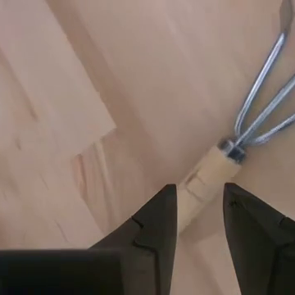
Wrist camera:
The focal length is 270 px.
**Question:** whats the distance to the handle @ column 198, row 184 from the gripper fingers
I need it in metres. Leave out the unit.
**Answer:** 0.015

